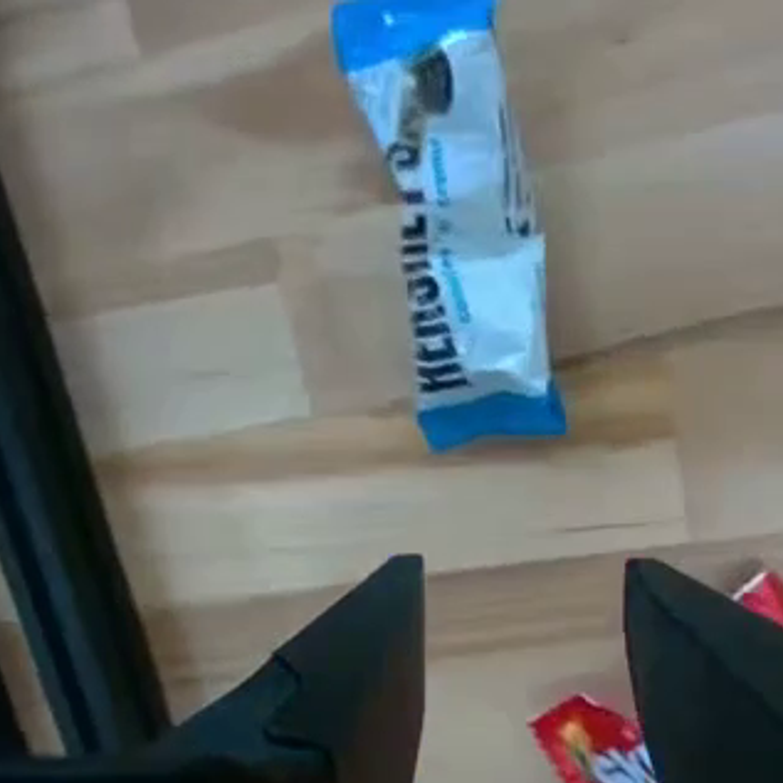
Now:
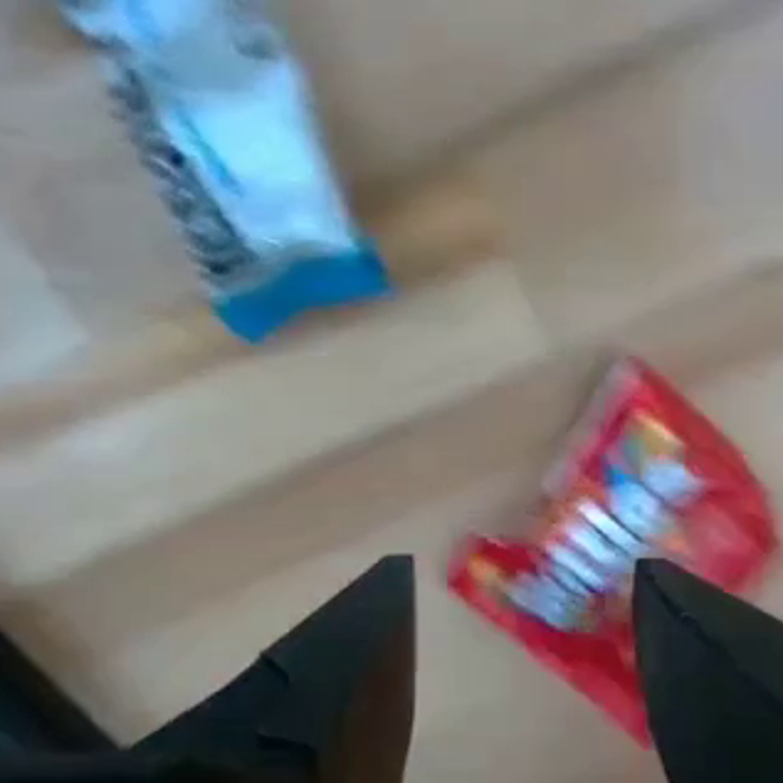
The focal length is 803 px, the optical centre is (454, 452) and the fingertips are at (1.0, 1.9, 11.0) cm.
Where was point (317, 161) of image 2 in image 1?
[536, 319]
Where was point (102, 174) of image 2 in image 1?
[376, 290]
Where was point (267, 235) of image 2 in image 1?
[480, 367]
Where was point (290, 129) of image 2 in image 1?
[523, 290]
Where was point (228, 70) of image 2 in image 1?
[495, 235]
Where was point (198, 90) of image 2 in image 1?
[466, 244]
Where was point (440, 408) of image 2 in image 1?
[578, 560]
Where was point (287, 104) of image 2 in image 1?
[528, 271]
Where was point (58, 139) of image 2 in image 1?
[354, 258]
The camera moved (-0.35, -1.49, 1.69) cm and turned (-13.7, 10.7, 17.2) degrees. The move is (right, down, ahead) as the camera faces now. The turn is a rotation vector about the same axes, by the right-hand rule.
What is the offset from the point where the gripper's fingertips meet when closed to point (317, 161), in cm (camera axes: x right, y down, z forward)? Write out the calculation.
In image 1: (536, 319)
Lens distortion: small
With the camera's turn undone = (536, 319) rotated by (13.7, -10.7, -17.2) degrees = (311, 114)
Shift in y = 114 - 161 = -47 px
Pixels from centre = 114 - 452 = -338 px
Depth = (focal length * move down - pixels from centre * move ahead) / shift = (803 * (-1.49) - (-338) * 1.69) / (-47) = (-1196.47 - (-571.22)) / (-47) = -625.25 / (-47) = 13.3 cm
Right of the camera = (x - centre x) * depth / focal length = (317 - 454) * 13.3 / 803 = -2.3 cm
Down from the camera = (y - centre y) * depth / focal length = (161 - 452) * 13.3 / 803 = -4.8 cm
Offset = (right, down, depth) - fingertips = (-2.3, -4.8, 13.3) - (1.0, 1.9, 11.0) = (-3.3, -6.7, 2.3) cm
Is that point where the fingertips would close? no
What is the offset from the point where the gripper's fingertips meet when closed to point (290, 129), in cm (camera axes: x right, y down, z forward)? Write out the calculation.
In image 1: (523, 290)
Lens distortion: small
With the camera's turn undone = (523, 290) rotated by (13.7, -10.7, -17.2) degrees = (287, 85)
Shift in y = 85 - 129 = -44 px
Pixels from centre = 85 - 452 = -367 px
Depth = (focal length * move down - pixels from centre * move ahead) / shift = (803 * (-1.49) - (-367) * 1.69) / (-44) = (-1196.47 - (-620.23)) / (-44) = -576.24 / (-44) = 13.1 cm
Right of the camera = (x - centre x) * depth / focal length = (290 - 454) * 13.1 / 803 = -2.7 cm
Down from the camera = (y - centre y) * depth / focal length = (129 - 452) * 13.1 / 803 = -5.3 cm
Offset = (right, down, depth) - fingertips = (-2.7, -5.3, 13.1) - (1.0, 1.9, 11.0) = (-3.7, -7.2, 2.1) cm
Is that point where the fingertips would close? no
